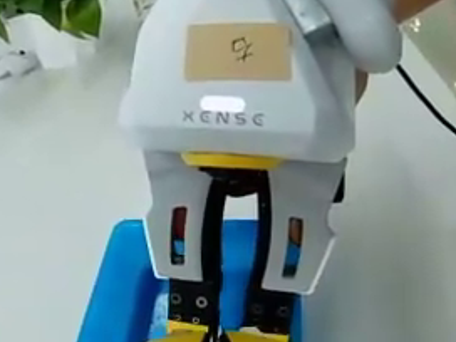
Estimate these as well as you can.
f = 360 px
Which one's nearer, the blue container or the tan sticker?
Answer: tan sticker
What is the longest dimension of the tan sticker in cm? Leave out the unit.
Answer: 2.6
